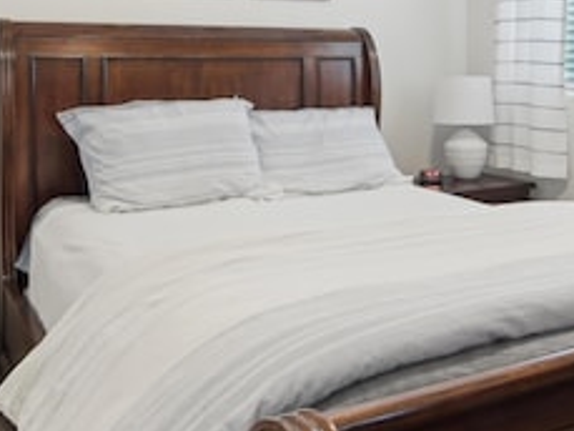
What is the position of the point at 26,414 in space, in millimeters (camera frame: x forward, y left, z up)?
(1844, 590, -437)

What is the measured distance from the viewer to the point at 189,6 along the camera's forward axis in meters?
3.29

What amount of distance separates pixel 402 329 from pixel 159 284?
0.62 m

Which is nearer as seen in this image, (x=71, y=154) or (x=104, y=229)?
(x=104, y=229)

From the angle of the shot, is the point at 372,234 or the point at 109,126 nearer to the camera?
the point at 372,234

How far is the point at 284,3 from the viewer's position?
3496 millimetres

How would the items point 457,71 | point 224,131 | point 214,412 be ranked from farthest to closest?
1. point 457,71
2. point 224,131
3. point 214,412

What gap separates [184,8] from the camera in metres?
3.28

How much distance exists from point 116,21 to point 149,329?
193 centimetres

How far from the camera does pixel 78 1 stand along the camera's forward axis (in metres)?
3.06

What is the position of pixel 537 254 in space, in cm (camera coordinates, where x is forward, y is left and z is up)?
(183, -59, -8)

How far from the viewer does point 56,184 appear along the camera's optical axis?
9.68 feet

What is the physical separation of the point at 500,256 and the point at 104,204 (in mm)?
1410

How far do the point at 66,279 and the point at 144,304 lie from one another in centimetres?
63

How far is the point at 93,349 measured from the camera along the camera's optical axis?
1707 mm

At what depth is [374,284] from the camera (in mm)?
1584

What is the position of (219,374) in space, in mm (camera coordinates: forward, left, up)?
(1289, 108, -246)

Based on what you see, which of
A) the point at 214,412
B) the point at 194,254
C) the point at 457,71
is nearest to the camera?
the point at 214,412

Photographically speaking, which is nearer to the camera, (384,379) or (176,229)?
(384,379)

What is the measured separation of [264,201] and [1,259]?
993 millimetres

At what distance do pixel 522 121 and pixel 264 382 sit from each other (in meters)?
2.75

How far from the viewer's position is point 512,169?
12.2ft

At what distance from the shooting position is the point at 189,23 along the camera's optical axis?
10.8 ft
